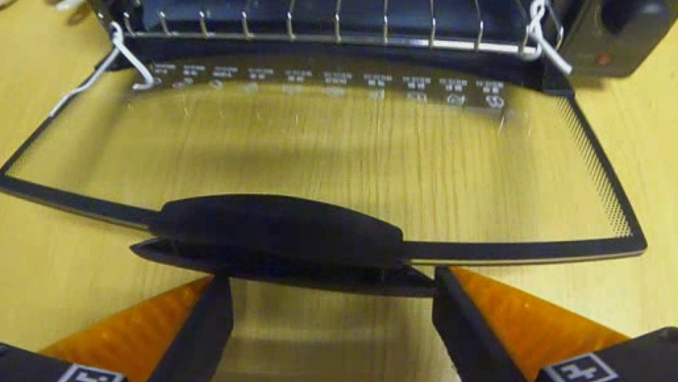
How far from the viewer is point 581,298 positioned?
19.1cm

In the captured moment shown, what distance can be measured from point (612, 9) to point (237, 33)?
19.8 centimetres

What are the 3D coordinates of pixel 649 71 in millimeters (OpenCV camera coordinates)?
(229, -85, 245)

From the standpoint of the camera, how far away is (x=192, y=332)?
0.382 feet

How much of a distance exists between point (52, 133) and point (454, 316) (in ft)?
0.85

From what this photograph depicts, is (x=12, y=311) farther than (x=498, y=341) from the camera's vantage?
Yes

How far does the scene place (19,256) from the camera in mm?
207

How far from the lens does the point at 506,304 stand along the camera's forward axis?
0.13 metres

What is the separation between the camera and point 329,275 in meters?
0.18

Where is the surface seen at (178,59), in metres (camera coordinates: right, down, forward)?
(-0.095, -0.084, 0.229)

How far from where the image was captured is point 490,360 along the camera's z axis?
0.10 m

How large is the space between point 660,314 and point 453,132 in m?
0.17

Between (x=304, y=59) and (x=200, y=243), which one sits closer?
(x=200, y=243)

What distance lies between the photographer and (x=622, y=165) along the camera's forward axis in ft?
0.72

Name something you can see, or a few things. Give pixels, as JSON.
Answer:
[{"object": "hinged glass door", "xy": [321, 153]}, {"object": "door handle", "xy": [279, 232]}]

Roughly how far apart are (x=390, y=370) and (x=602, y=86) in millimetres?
235

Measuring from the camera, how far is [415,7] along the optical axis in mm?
195

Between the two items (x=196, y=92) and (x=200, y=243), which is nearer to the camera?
(x=200, y=243)
